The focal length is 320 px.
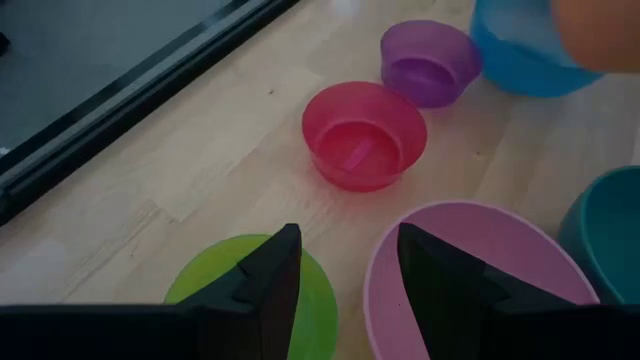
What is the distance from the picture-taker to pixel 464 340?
0.219ft

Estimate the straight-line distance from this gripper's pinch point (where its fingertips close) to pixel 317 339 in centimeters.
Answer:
16.9

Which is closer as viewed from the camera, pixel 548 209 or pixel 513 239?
pixel 513 239

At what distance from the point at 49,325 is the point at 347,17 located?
519 millimetres

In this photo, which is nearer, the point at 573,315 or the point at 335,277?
the point at 573,315

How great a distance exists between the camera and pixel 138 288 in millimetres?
268

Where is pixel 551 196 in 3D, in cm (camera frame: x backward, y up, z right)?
(-32.9, -1.4, 23.5)

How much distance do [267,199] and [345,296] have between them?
0.116m

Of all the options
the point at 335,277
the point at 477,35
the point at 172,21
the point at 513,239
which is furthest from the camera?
the point at 172,21

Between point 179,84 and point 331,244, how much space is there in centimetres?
26.4

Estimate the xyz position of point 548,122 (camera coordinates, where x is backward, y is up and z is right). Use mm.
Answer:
(-382, 72, 270)

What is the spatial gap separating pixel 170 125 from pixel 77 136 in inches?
3.47

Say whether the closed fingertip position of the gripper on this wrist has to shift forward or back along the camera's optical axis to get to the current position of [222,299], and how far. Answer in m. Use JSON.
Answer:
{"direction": "back", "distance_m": 0.050}

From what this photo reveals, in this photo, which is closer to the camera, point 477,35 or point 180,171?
point 180,171

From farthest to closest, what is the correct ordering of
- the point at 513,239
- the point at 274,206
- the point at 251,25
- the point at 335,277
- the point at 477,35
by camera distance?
the point at 251,25, the point at 477,35, the point at 274,206, the point at 335,277, the point at 513,239

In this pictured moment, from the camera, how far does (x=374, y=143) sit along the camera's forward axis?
0.355 m

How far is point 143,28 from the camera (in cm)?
161.9

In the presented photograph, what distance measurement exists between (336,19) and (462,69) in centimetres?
19.9

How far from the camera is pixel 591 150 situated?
36.3 cm

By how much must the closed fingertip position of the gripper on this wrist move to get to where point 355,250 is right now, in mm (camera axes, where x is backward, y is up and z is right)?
(-183, -42, 20)

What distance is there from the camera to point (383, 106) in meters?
0.354

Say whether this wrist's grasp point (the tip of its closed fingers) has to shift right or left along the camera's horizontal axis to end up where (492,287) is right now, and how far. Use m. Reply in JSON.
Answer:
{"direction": "right", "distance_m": 0.024}

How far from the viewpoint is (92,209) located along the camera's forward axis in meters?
0.304

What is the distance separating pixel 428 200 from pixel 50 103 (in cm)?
163.9

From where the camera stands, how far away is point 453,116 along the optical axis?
1.252 ft

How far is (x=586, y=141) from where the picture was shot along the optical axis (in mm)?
369

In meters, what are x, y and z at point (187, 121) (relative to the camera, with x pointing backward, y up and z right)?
(-0.363, 0.069, -0.152)
